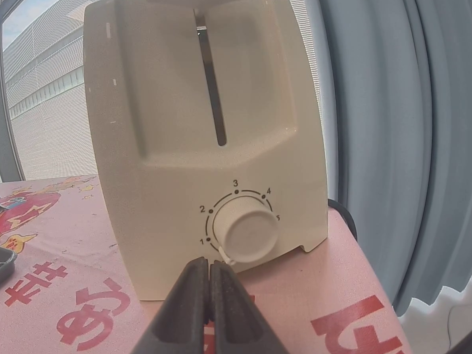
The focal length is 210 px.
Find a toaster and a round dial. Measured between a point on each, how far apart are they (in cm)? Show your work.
Toaster: at (204, 113), depth ≈ 9.4 cm
Round dial: at (244, 223), depth ≈ 8.7 cm
Gap across the image ≈ 5.2 cm
Depth gap = 9.4 − 8.7 = 0.7 cm
Distance = √(gap across the image² + depth gap²) = √(5.2² + 0.7²) = 5.2 cm
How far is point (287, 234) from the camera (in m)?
0.11
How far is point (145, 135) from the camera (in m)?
0.09
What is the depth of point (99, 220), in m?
0.22
